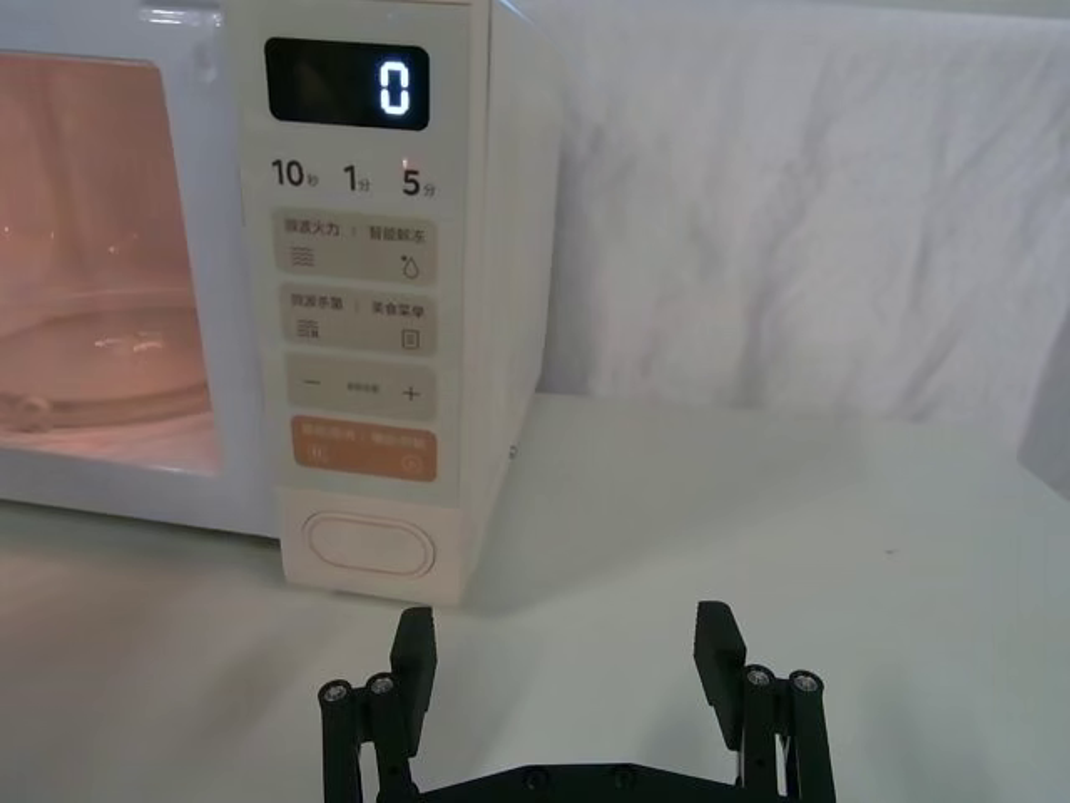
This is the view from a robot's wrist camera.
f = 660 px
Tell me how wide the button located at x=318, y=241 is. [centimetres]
2 cm
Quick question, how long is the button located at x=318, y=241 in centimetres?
6 cm
